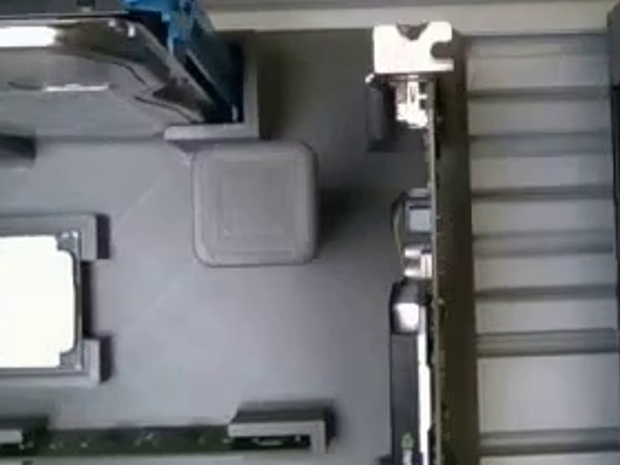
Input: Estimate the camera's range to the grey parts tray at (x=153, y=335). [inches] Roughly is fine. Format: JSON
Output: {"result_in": 14}
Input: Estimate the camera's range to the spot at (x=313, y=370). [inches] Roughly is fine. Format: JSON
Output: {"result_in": 13}
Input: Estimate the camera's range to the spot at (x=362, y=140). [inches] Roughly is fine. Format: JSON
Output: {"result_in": 13}
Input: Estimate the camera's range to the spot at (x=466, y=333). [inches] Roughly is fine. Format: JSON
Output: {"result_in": 13}
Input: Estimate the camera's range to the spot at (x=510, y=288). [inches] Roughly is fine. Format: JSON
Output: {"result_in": 14}
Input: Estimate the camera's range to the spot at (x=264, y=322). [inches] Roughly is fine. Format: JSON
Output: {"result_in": 13}
